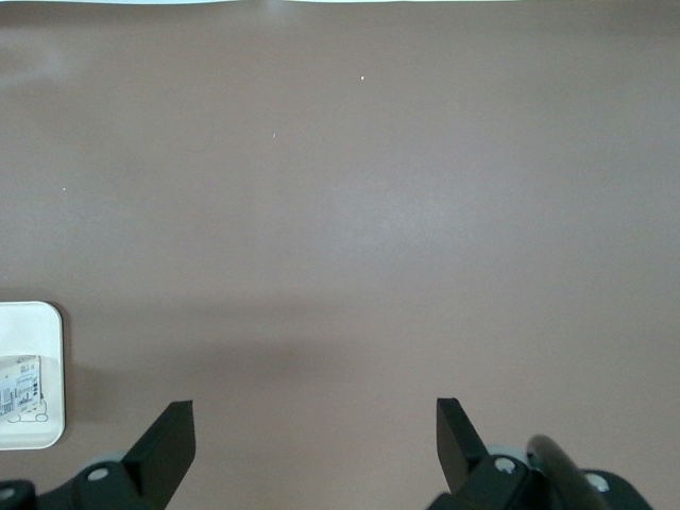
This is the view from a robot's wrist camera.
What is the depth value of the spot at pixel (623, 422)?
A) 32.6 cm
B) 115.6 cm
C) 217.5 cm
D) 61.4 cm
D
In three-dimensional space, how far apart are the spot at pixel (507, 368) and the spot at pixel (585, 113)?
A) 379.1 cm
B) 84.4 cm
C) 178.9 cm
D) 39.8 cm
D
Work out how far the spot at pixel (585, 113) is from the camera's viewpoint.
A) 60.7 cm
B) 229.7 cm
C) 118.1 cm
D) 447.0 cm
A
The spot at pixel (354, 327) is how far from the camera?
A) 61.5 cm
B) 31.0 cm
C) 122.0 cm
D) 15.6 cm
A
What's the distance from my viewpoint to the spot at pixel (194, 166)?
A) 61.3 cm
B) 130.3 cm
A
Depth of the spot at pixel (205, 138) from the viewer?
A) 38.5 cm
B) 24.2 cm
C) 61.2 cm
C
